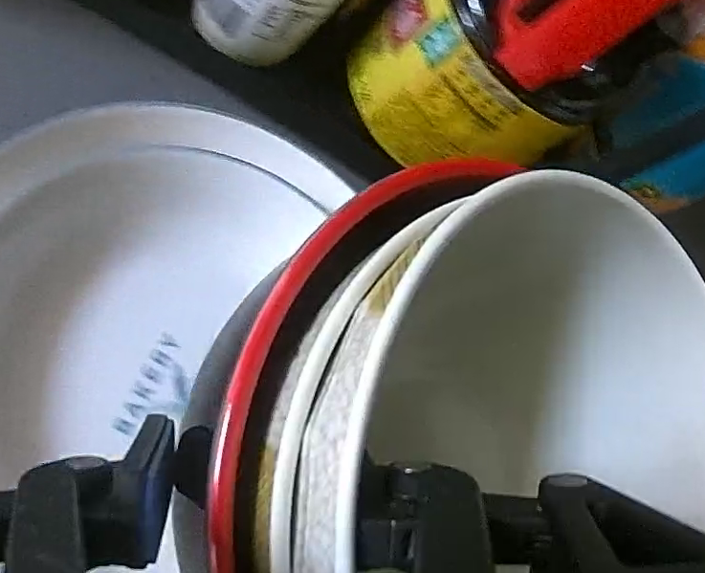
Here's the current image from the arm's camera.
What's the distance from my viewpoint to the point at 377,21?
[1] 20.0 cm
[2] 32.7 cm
2

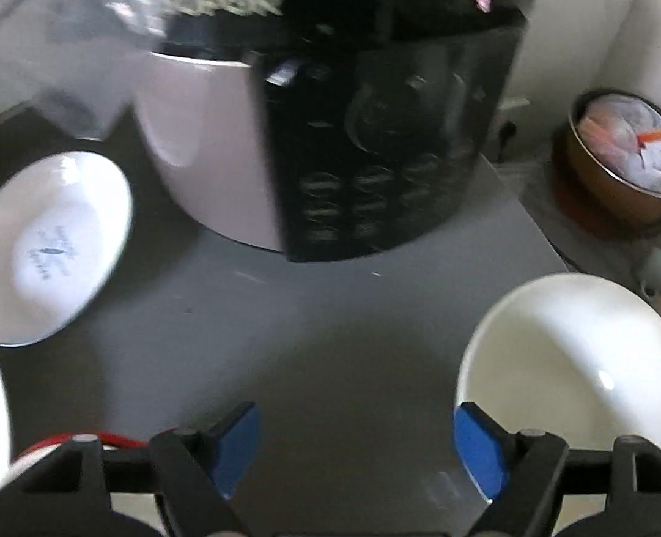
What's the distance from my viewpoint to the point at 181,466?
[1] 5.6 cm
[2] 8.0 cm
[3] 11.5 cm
2

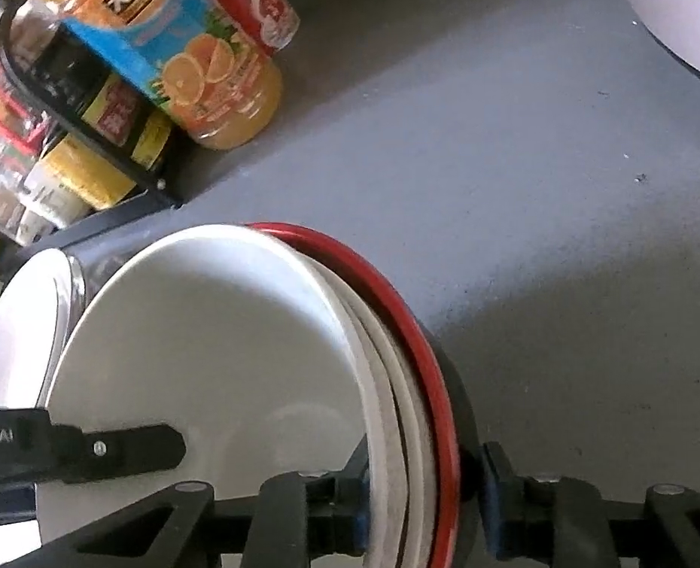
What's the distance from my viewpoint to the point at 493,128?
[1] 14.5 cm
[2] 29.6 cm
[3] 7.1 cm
2

